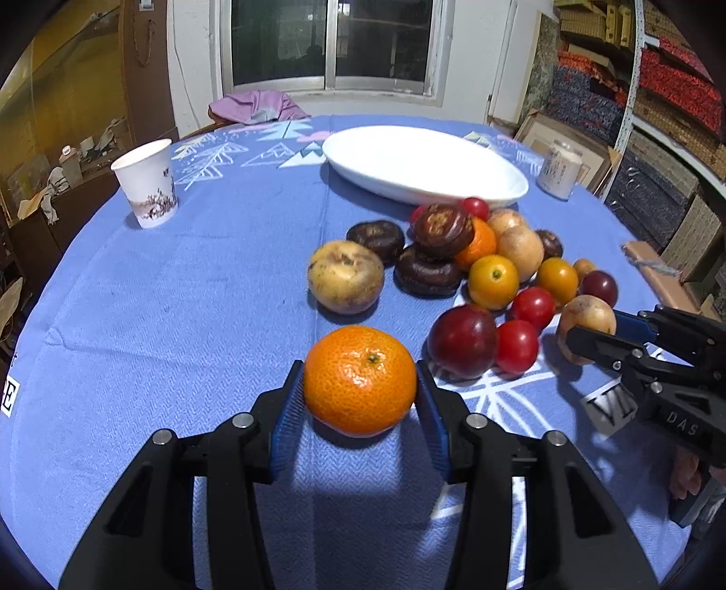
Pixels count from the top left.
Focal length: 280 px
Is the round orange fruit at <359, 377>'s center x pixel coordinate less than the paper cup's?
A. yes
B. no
B
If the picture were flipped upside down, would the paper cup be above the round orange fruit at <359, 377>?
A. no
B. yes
A
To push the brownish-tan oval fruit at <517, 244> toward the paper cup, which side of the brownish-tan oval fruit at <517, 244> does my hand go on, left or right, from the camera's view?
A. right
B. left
A
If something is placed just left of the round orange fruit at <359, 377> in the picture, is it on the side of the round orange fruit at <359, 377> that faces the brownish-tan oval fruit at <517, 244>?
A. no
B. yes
A
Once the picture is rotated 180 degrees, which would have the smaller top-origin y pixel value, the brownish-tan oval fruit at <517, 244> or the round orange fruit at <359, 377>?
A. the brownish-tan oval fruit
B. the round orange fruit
B
